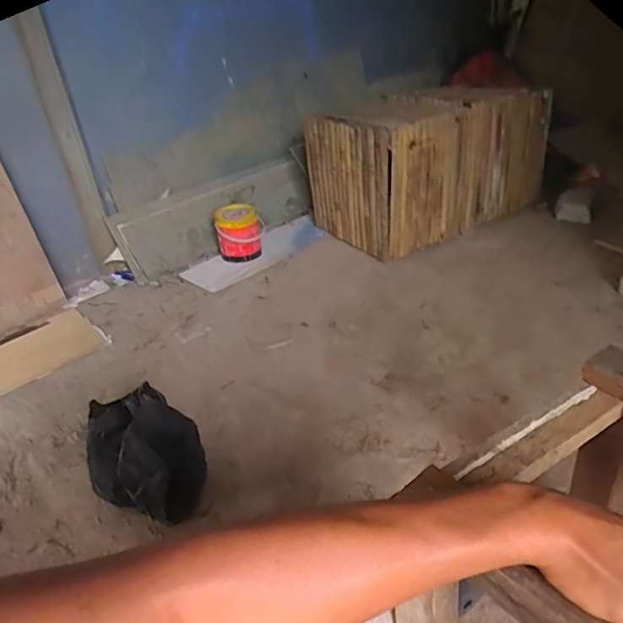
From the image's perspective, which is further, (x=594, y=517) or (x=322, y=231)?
(x=322, y=231)

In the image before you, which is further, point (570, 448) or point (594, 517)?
point (570, 448)

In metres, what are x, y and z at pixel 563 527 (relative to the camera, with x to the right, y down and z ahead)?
(0.170, 0.145, 0.335)

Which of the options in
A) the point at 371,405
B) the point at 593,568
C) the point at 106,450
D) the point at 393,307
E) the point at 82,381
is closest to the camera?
the point at 593,568

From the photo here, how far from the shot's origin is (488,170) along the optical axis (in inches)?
69.07

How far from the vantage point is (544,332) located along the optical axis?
1290 mm

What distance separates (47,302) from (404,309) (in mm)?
1126

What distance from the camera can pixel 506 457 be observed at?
0.50m

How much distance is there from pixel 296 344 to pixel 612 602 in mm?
1049

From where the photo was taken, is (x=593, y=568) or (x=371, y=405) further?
(x=371, y=405)

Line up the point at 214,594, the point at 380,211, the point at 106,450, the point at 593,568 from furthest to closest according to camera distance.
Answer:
the point at 380,211, the point at 106,450, the point at 593,568, the point at 214,594

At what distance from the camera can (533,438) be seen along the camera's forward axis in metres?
0.52

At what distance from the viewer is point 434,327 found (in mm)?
1313

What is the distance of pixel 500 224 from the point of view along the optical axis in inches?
72.87

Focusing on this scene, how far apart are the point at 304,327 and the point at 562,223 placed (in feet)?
3.54

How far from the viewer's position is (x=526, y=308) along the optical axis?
54.99 inches

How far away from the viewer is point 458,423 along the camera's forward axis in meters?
1.04

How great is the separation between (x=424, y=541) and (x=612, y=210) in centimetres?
190.6

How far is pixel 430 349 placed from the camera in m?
1.23

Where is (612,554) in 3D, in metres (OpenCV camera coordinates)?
(0.198, 0.160, 0.328)

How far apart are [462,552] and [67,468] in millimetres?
960

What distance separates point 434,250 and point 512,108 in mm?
556

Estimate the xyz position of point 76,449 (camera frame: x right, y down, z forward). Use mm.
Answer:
(-522, 306, 1106)
